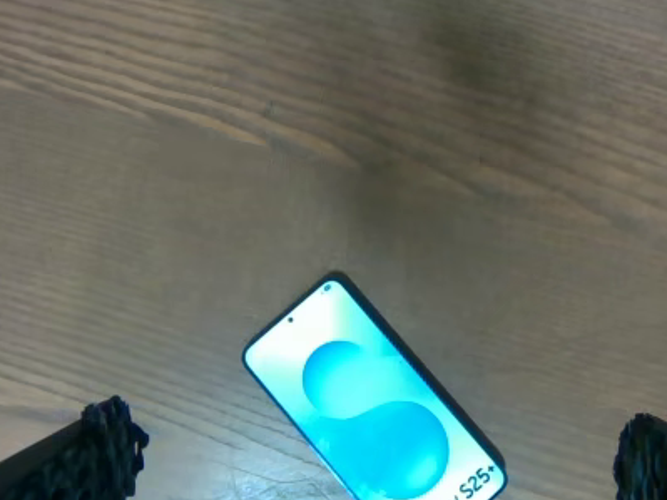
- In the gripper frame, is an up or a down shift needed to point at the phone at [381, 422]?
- Down.
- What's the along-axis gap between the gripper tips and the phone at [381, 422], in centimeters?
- 16.5 cm.
